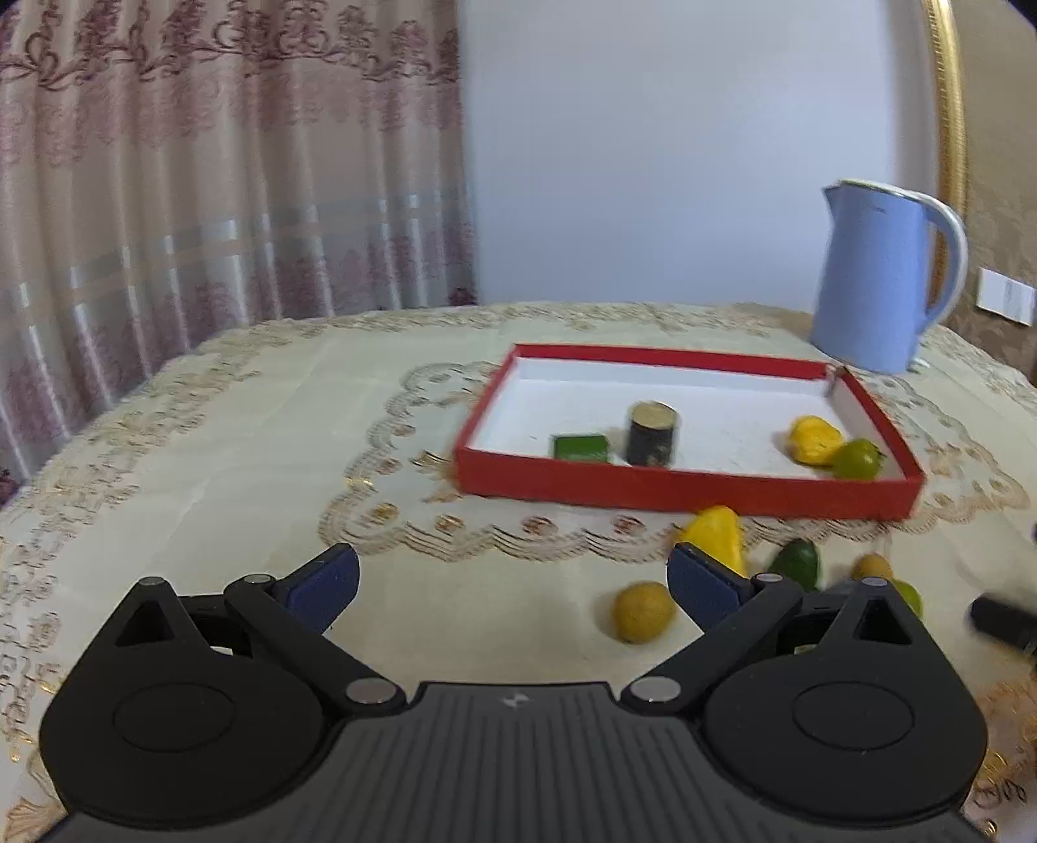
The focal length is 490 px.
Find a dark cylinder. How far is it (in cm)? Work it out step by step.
Position in the image: (651, 434)
Edges: (627, 431), (673, 437)
Size in the image = sqrt((673 - 627)^2 + (437 - 431)^2) = 46 px
Physical size ≈ 3.1 cm
Depth = focal length * physical size / size in the image = 490 * 3.1 / 46 = 33.0 cm
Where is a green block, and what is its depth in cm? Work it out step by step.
Position in the image: (581, 447)
Edges: (551, 448), (610, 448)
Size in the image = 610 - 551 = 59 px
Physical size ≈ 3.6 cm
Depth = focal length * physical size / size in the image = 490 * 3.6 / 59 = 29.9 cm
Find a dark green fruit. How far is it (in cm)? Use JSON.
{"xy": [799, 561], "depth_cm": 19.6}
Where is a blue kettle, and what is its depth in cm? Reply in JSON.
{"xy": [885, 275], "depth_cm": 43.0}
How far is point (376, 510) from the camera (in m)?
0.295
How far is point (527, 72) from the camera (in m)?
1.047
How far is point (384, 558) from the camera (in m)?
0.259
